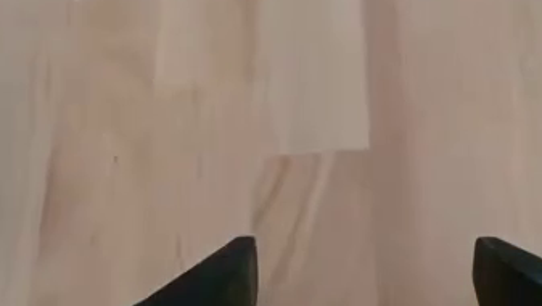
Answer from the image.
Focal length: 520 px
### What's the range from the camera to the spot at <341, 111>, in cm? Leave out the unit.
20.1

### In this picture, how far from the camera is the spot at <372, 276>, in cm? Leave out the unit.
17.8

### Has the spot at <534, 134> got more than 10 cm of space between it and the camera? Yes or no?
Yes

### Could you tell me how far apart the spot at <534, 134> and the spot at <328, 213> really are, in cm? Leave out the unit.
7.9

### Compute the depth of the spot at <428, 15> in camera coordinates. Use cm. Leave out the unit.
20.4

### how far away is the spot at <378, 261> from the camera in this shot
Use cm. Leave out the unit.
17.9

